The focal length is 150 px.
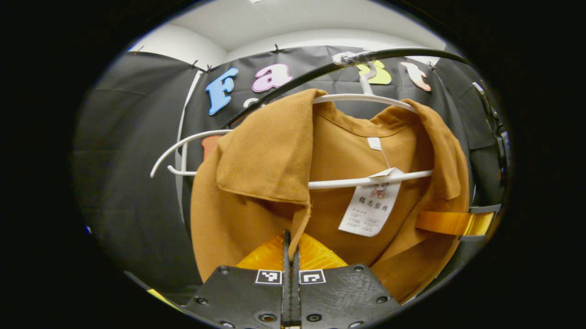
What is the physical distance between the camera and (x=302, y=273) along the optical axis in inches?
2.39

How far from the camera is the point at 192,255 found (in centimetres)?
52.5

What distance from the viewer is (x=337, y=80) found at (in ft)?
1.731

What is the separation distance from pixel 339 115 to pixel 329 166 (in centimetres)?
6.2

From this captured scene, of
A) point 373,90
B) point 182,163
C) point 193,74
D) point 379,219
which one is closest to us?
point 379,219

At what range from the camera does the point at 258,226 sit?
113 mm

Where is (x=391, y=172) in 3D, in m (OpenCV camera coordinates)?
(0.092, 0.006, 0.113)

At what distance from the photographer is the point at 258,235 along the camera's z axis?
111mm

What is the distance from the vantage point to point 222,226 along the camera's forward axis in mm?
107

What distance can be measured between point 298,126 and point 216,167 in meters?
0.079

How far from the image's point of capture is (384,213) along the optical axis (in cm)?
11.2

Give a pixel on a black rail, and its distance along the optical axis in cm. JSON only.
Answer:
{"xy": [320, 71], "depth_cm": 15.2}

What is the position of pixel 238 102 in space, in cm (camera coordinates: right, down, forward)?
(-26.7, -36.6, 61.5)

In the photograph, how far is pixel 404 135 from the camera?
12.8 cm

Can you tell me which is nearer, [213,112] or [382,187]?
[382,187]

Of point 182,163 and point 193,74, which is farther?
point 193,74

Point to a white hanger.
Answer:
(366, 98)

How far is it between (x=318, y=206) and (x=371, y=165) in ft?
0.214

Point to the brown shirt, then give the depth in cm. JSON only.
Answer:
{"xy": [348, 151], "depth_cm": 12.6}

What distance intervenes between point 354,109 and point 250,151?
0.549 metres
